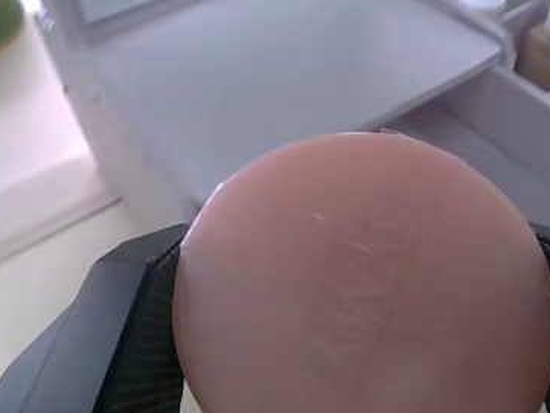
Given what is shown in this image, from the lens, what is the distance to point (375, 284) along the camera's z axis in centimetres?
8.3

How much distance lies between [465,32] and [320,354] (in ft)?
0.72

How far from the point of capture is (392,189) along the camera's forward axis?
8.8 centimetres

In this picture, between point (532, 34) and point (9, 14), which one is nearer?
point (532, 34)

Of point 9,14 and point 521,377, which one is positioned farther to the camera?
point 9,14

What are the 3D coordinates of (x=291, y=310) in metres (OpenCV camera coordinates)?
(0.002, 0.014, 0.083)

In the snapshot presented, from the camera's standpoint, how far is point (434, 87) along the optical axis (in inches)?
9.52

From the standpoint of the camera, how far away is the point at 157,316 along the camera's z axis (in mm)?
81

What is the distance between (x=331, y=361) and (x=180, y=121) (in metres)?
0.18

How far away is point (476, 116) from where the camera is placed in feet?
0.89

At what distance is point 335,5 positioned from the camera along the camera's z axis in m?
0.28

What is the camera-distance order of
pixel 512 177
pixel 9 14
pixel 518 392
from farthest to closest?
pixel 9 14, pixel 512 177, pixel 518 392

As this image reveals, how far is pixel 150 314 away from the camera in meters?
0.08

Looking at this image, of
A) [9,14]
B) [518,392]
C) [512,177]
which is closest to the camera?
[518,392]

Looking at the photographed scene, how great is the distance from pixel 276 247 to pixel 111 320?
2.5cm

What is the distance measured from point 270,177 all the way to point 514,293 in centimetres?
3.9

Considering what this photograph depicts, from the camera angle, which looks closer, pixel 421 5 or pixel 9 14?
pixel 421 5

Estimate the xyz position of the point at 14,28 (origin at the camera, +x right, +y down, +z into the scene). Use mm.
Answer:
(-219, -151, 510)

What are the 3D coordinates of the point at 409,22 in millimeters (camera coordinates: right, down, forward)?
(61, -84, 269)

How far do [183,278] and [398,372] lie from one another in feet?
0.11

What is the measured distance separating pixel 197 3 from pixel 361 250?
24.8cm

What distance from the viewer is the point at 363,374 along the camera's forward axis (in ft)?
0.26

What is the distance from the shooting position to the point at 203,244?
0.294ft
